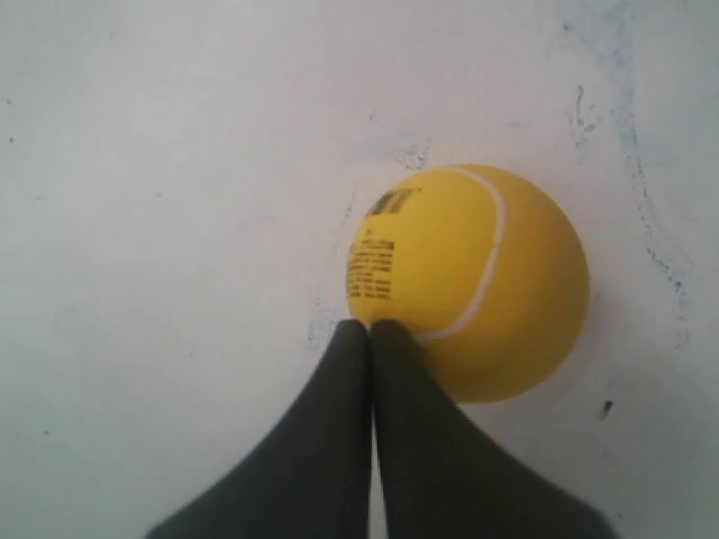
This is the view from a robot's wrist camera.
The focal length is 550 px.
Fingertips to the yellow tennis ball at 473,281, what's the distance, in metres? 0.035
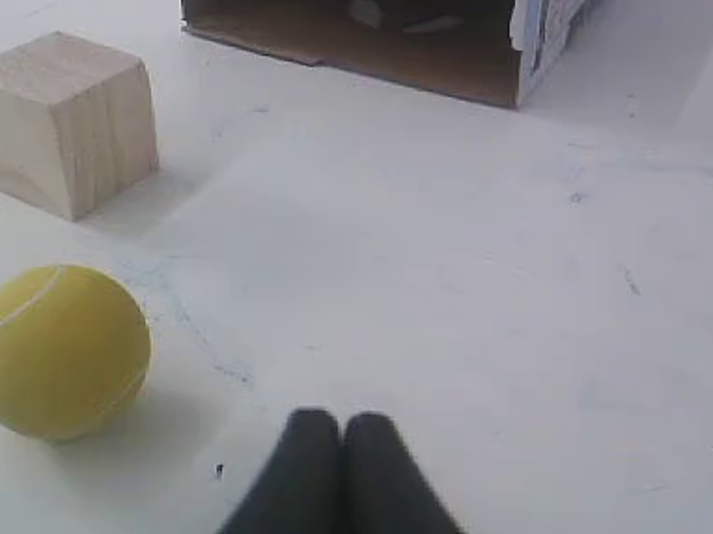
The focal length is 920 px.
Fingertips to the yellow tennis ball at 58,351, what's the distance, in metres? 0.205
